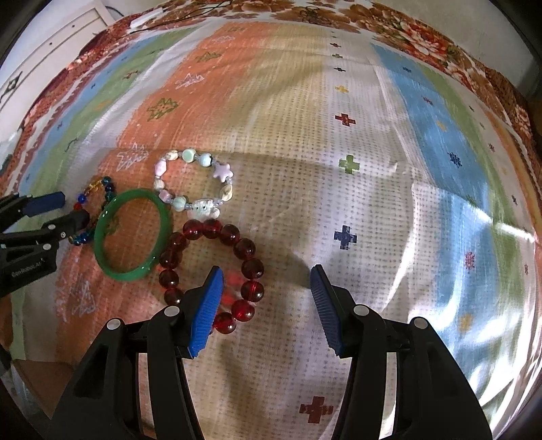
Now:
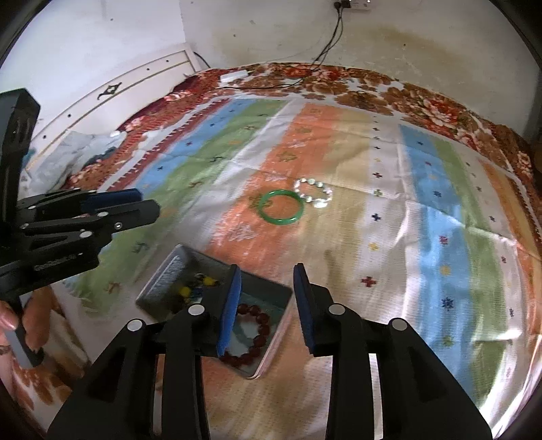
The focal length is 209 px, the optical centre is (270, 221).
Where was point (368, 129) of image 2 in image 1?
[321, 44]
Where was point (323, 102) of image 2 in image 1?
[253, 20]
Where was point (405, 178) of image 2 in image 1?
[399, 126]
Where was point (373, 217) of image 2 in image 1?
[337, 237]
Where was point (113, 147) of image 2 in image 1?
[9, 155]
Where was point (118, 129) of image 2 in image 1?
[19, 127]
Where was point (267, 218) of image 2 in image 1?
[109, 265]
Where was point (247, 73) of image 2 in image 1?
[163, 10]
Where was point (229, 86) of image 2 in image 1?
[137, 29]
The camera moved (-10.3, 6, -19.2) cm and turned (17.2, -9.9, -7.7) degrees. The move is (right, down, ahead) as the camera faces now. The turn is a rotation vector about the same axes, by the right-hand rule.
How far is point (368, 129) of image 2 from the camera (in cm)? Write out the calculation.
Same point in image 1: (321, 44)
Lens distortion: too large to triangulate
Estimated depth ≈ 48.9 cm
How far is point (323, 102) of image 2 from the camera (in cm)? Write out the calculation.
Same point in image 1: (253, 20)
Lens distortion: too large to triangulate
Estimated depth ≈ 61.9 cm
